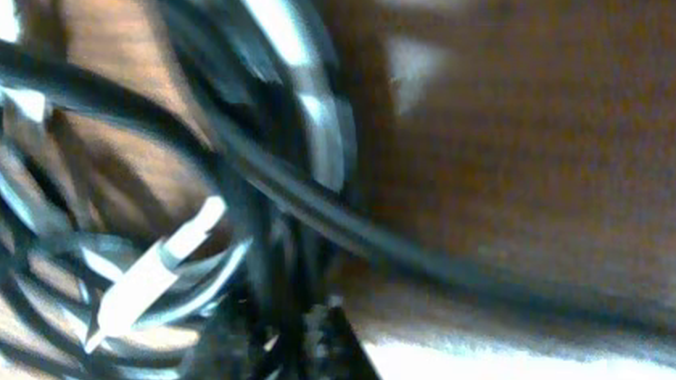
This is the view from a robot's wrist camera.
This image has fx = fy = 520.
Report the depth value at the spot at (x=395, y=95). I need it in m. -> Looks like 0.080 m.
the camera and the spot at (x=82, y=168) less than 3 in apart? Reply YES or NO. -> NO
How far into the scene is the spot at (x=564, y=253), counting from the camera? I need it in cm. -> Approximately 7.9 cm.
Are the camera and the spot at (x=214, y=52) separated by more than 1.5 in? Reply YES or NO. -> YES
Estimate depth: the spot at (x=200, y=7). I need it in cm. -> Its depth is about 8.6 cm.
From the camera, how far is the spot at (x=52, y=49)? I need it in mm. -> Looks like 108 mm.
